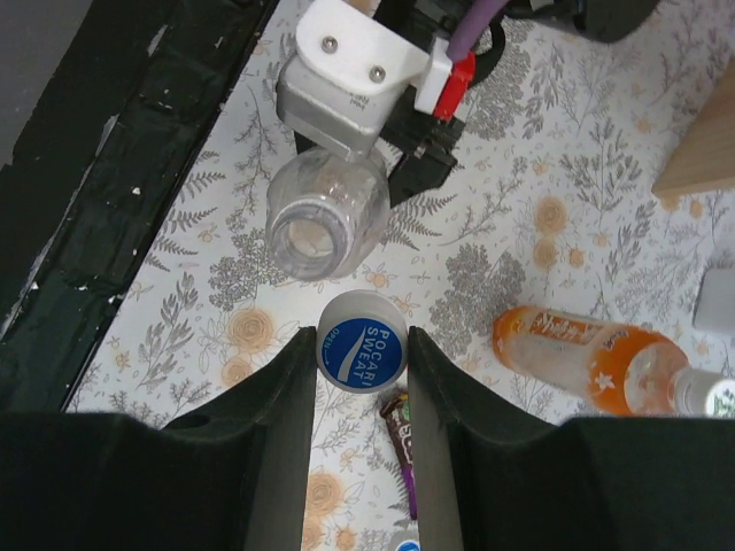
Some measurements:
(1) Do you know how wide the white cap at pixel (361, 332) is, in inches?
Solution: Roughly 1.1in
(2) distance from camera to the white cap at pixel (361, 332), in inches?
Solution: Roughly 5.4in
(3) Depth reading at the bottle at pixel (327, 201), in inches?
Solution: Roughly 6.8in
